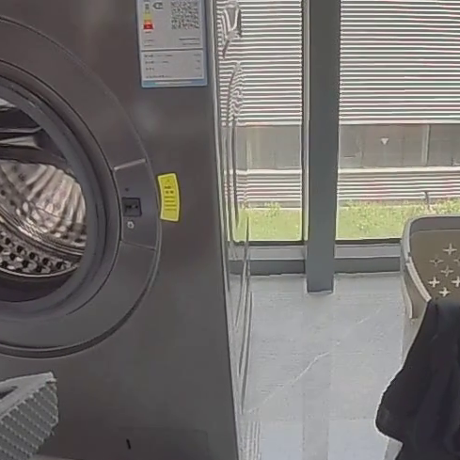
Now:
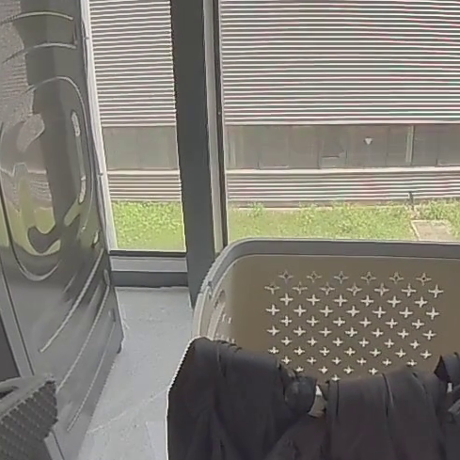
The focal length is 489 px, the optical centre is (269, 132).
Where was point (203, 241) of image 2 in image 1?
[324, 227]
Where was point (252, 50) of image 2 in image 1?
[368, 46]
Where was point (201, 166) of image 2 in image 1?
[328, 155]
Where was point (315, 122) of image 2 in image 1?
[422, 114]
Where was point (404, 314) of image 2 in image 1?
out of view
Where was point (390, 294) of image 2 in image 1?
out of view
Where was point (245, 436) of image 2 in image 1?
out of view
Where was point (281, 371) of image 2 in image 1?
out of view
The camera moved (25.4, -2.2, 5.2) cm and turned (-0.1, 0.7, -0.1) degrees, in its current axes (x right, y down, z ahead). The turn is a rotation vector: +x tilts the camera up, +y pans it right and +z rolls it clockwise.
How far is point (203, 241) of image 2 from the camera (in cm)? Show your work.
Match in image 1: (324, 227)
Lens distortion: small
Without the rotation = (324, 227) rotated by (0.1, -0.7, 0.1) degrees = (318, 226)
Shift in x = 318 - 203 = 115 px
Pixels from centre = 318 - 269 = 49 px
Depth = (focal length * move right - pixels from centre * move ahead) / shift = (489 * 25.4 - 49 * 5.2) / 115 = (12420.6 - 254.8) / 115 = 12165.8 / 115 = 105.8 cm
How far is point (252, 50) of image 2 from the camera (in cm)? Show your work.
Match in image 1: (368, 46)
Lens distortion: small
Without the rotation = (368, 46) rotated by (0.1, -0.7, 0.1) degrees = (362, 45)
Shift in x = 362 - 252 = 110 px
Pixels from centre = 362 - 269 = 93 px
Depth = (focal length * move right - pixels from centre * move ahead) / shift = (489 * 25.4 - 93 * 5.2) / 110 = (12420.6 - 483.6) / 110 = 11937 / 110 = 108.5 cm
